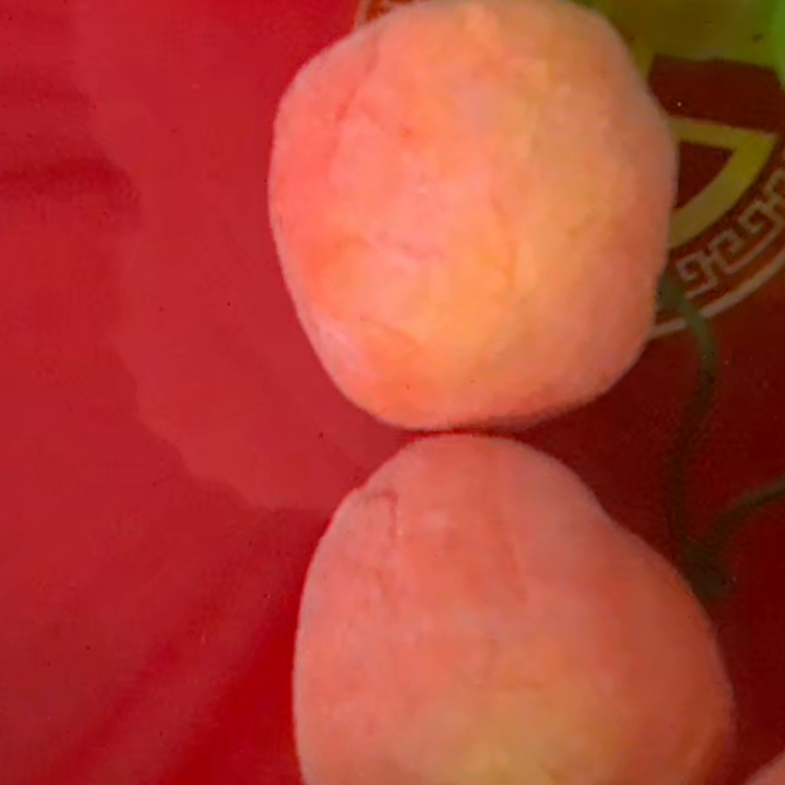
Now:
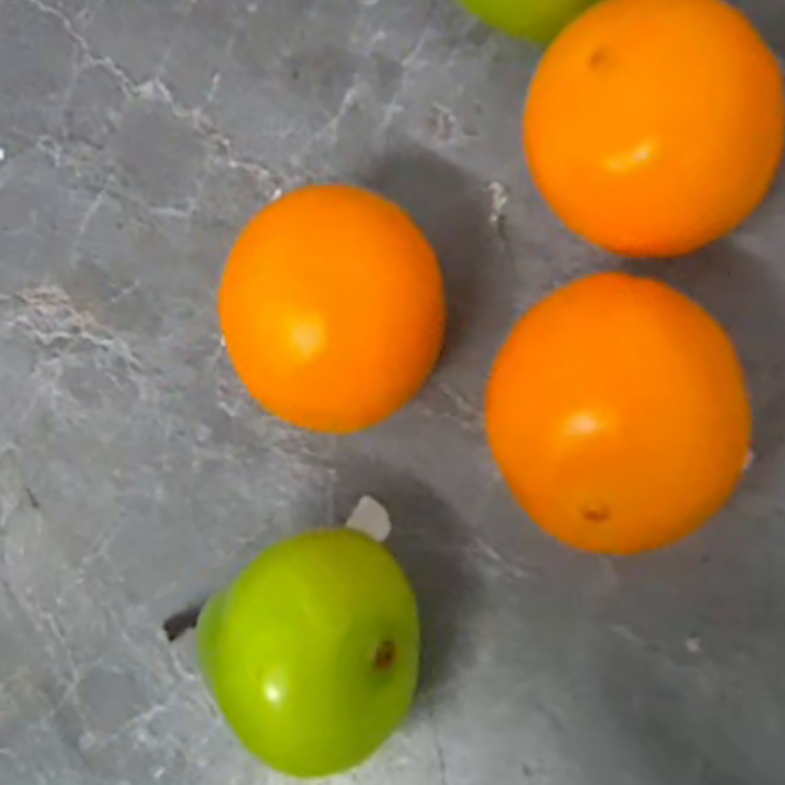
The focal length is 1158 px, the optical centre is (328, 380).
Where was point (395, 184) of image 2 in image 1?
out of view
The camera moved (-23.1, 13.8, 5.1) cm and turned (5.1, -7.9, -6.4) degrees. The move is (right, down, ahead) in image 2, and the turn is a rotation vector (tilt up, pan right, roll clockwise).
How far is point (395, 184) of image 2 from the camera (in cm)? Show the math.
In image 1: out of view, so can't triangulate
Depth by eye ≈ 18.3 cm
